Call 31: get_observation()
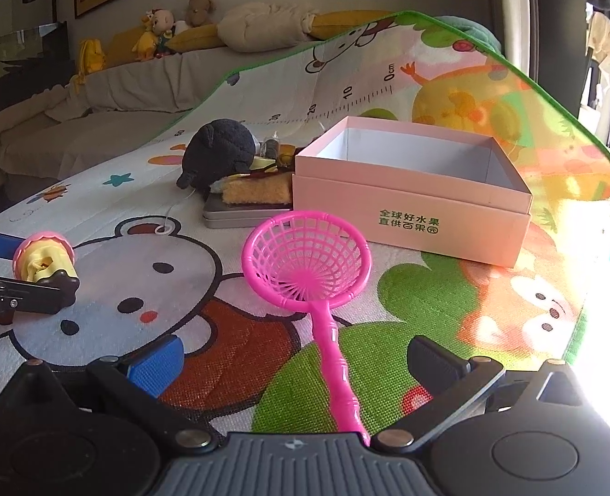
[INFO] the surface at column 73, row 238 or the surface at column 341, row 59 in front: The surface at column 73, row 238
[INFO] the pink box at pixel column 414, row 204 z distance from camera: 25.9 centimetres
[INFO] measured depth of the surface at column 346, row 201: 27.8 centimetres
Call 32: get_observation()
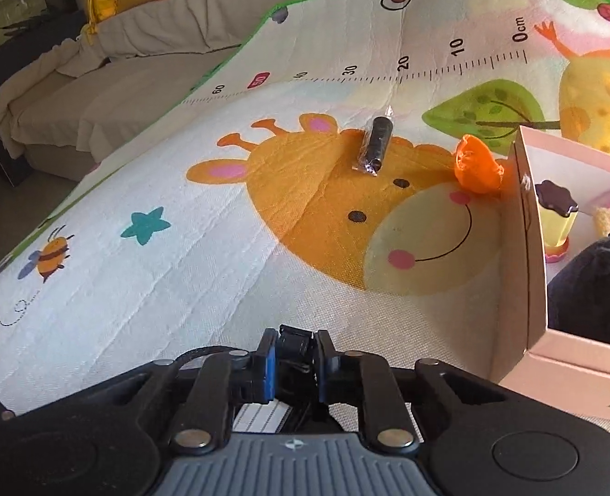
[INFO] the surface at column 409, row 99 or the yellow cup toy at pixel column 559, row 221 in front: The yellow cup toy at pixel column 559, row 221
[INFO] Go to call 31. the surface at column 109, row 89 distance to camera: 162.8 centimetres
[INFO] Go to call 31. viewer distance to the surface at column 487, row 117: 45.2 centimetres
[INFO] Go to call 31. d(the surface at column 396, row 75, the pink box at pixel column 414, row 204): 43.0 centimetres
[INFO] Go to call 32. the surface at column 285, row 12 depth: 66.5 centimetres
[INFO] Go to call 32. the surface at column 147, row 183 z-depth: 32.6 centimetres
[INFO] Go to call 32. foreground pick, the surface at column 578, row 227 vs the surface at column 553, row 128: The surface at column 578, row 227
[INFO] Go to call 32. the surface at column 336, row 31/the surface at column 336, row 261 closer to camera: The surface at column 336, row 261
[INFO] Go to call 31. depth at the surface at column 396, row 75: 56.8 centimetres
